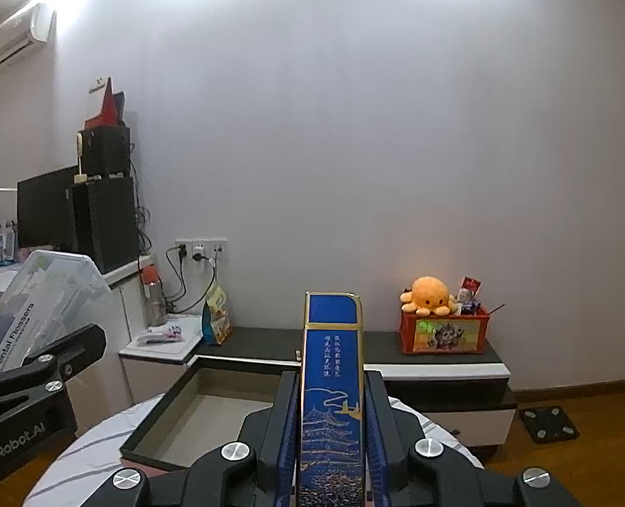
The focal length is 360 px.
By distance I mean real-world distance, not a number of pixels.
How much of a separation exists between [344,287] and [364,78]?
864mm

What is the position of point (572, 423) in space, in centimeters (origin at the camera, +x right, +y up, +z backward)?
(122.9, -76.6, -121.8)

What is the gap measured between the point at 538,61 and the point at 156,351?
2.000 m

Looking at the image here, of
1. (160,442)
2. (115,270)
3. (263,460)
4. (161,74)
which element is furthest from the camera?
(161,74)

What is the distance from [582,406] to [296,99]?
2016mm

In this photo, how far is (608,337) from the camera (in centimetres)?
136.6

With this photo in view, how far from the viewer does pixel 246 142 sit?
140.2cm

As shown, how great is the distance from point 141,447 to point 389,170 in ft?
4.152

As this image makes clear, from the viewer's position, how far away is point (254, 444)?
0.078m

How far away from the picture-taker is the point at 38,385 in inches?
4.07

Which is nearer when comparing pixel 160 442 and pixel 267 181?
pixel 160 442

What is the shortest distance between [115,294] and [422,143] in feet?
4.380

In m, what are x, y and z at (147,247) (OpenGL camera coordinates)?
(-0.759, 0.044, -1.531)

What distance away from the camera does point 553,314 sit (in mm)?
1389

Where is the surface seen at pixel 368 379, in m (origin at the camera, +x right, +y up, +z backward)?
(0.017, -0.039, -0.107)

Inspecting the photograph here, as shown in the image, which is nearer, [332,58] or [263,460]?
[263,460]

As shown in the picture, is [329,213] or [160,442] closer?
[160,442]

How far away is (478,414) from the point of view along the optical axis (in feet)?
3.577

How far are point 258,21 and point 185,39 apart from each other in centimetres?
34.1

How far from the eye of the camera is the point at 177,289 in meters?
1.542

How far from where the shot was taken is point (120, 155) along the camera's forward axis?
131.5cm

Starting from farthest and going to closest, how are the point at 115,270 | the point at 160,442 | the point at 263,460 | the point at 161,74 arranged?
the point at 161,74 > the point at 115,270 > the point at 160,442 > the point at 263,460

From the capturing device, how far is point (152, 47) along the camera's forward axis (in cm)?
136.0
